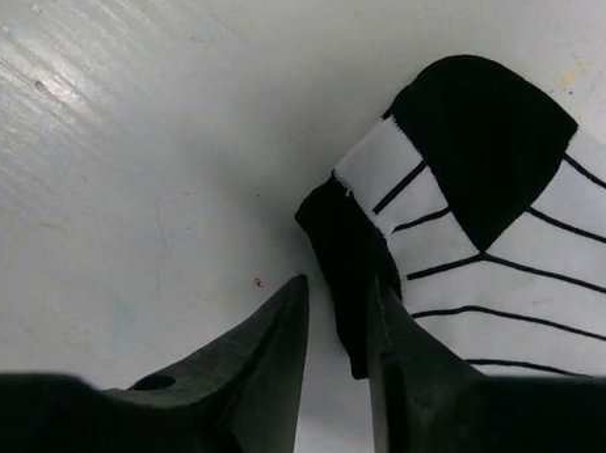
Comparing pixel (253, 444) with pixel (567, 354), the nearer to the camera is pixel (253, 444).
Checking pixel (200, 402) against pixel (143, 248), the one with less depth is pixel (200, 402).
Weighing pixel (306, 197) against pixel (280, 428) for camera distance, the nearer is pixel (280, 428).
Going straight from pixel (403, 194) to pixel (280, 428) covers 6.9 cm.
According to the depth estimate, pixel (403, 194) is 14.3 cm from the camera.
